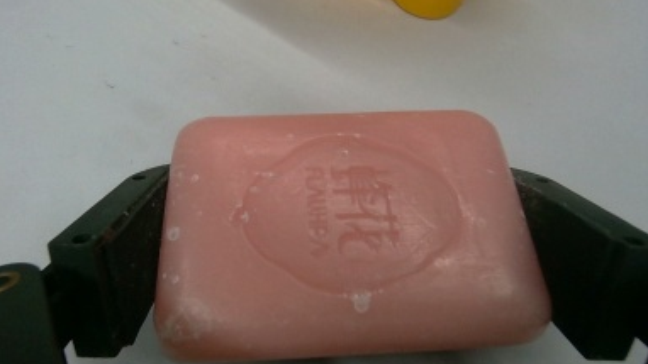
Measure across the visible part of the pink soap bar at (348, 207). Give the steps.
Real size ≈ 4.7 cm
Opposite edges: (346, 115), (353, 352)
Size in pixels = √((353 − 346)² + (352 − 115)²) = 237 px
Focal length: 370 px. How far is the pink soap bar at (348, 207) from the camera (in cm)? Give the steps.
Depth = focal length × real size / size in pixels = 370 × 4.7 / 237 = 7.3 cm
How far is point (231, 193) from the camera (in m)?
0.073
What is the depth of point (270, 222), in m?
0.070
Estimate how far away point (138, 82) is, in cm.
12.2
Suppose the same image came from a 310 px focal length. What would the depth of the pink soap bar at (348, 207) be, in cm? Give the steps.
Depth = focal length × real size / size in pixels = 310 × 4.7 / 237 = 6.1 cm
